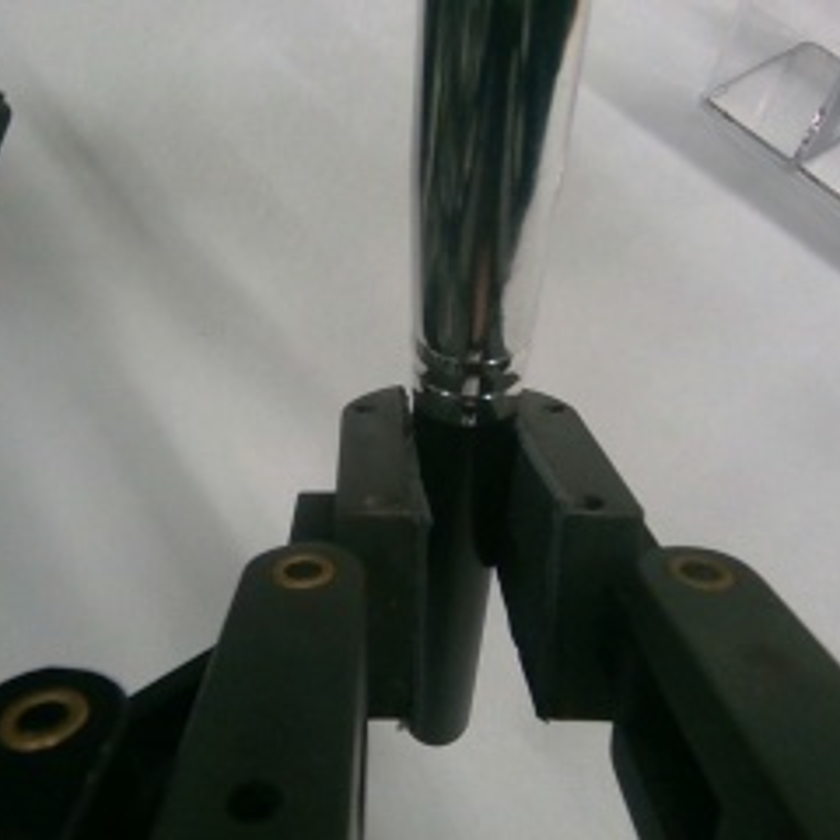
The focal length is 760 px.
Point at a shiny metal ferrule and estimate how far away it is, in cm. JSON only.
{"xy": [502, 43], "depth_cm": 6.6}
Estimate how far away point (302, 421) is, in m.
0.208
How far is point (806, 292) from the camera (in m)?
0.224
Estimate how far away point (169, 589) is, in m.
0.185
